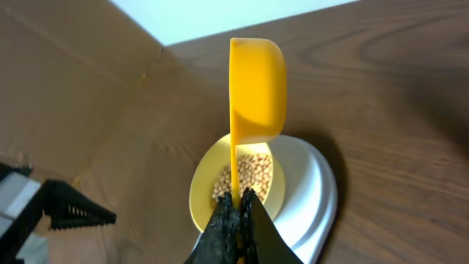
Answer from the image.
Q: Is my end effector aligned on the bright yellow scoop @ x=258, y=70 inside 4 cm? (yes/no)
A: no
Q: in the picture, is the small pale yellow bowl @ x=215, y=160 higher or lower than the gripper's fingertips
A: In the picture, the small pale yellow bowl @ x=215, y=160 appears higher than the gripper's fingertips.
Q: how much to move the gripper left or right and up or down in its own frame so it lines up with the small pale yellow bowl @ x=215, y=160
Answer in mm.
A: Aligning the claw with the small pale yellow bowl @ x=215, y=160 in gripper coordinates takes 22 mm left and 86 mm down.
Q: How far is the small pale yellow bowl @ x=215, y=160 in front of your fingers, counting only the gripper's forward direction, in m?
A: Roughly 0.184 m.
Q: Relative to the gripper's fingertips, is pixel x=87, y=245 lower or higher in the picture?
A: Pixel x=87, y=245 is lower in the picture.
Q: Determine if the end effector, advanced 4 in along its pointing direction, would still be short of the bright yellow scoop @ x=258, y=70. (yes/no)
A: no
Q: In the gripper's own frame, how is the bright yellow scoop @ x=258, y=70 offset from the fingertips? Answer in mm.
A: In the tool frame, the offset from the fingertips to the bright yellow scoop @ x=258, y=70 is 13 mm right, 50 mm up and 47 mm forward.
